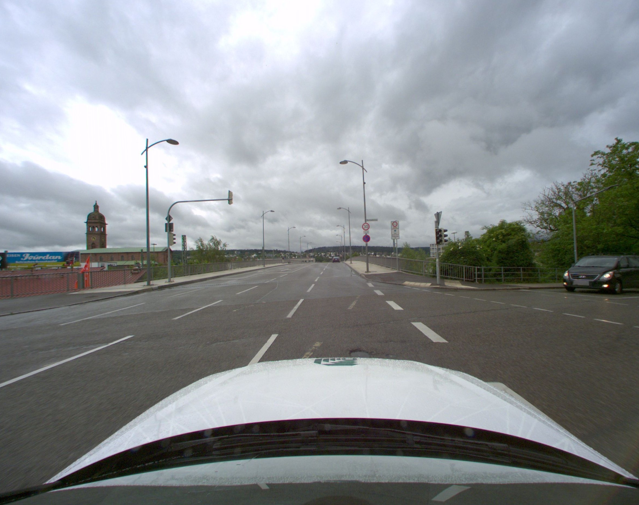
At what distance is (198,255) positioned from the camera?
48385 mm

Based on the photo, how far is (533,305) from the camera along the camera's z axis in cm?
811

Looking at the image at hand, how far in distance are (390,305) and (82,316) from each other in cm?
962

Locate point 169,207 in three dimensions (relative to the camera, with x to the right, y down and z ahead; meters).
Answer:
(-9.89, -2.90, 17.99)

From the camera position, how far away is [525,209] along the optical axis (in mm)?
36106

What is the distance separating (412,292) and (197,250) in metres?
46.4

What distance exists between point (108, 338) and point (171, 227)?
14.1 metres

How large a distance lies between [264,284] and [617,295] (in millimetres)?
16773

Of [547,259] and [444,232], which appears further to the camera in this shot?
[547,259]

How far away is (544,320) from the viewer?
608cm

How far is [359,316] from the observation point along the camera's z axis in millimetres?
6769

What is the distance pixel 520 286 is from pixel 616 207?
10876mm

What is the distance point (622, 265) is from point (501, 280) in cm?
650

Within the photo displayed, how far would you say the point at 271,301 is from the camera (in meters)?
9.71

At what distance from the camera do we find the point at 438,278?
55.6 ft

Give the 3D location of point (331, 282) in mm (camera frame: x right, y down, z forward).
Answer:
(746, 1763, 15436)

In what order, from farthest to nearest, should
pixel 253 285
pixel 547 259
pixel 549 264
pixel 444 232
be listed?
pixel 547 259
pixel 549 264
pixel 253 285
pixel 444 232

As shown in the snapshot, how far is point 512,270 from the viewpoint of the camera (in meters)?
18.1

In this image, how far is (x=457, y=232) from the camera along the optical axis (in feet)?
176

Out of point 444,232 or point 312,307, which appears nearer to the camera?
point 312,307

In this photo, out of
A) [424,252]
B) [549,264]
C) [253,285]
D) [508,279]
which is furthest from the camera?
[424,252]

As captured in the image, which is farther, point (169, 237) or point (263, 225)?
point (263, 225)

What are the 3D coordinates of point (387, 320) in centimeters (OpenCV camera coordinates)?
(168, 164, 634)
